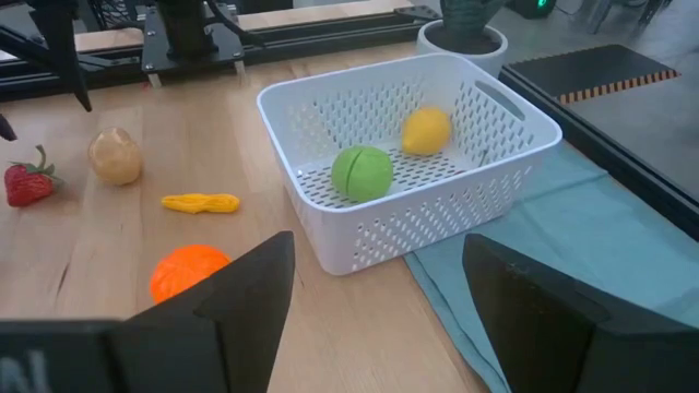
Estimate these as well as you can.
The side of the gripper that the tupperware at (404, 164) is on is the right.
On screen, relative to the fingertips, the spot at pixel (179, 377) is lower.
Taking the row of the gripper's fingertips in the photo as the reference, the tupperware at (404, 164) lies above it.
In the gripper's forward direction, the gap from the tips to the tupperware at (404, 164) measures 243 mm.
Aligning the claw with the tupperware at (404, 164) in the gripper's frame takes 44 mm to the right and 42 mm down.
